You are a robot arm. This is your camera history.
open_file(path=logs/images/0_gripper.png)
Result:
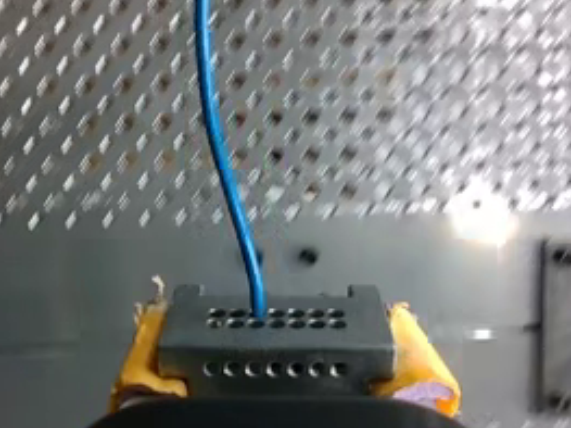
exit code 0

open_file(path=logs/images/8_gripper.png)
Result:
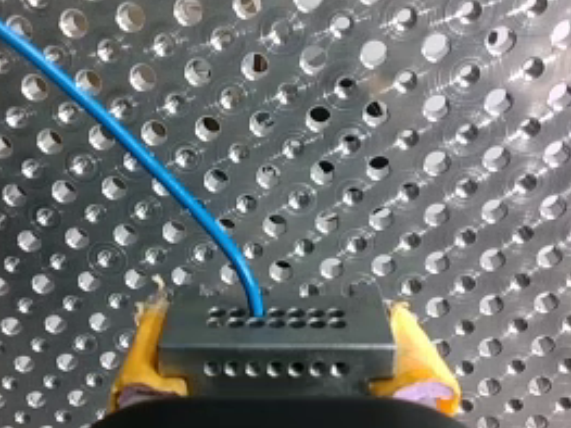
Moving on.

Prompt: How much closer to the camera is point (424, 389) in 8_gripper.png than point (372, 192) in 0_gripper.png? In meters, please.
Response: 0.248 meters

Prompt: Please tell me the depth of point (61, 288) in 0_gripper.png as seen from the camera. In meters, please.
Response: 0.355 meters

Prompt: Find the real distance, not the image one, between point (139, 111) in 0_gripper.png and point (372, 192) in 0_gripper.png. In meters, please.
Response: 0.133 meters

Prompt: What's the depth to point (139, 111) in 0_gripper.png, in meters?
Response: 0.351 meters

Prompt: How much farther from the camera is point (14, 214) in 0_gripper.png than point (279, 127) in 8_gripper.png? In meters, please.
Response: 0.116 meters

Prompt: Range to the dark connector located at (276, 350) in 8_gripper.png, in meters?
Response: 0.112 meters

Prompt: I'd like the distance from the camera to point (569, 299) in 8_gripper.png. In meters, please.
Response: 0.255 meters

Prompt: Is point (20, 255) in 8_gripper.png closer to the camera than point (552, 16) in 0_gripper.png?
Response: yes

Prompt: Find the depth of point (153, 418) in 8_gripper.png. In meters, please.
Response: 0.081 meters

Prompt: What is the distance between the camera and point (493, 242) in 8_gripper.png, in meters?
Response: 0.247 meters

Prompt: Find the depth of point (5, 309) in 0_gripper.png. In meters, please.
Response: 0.354 meters

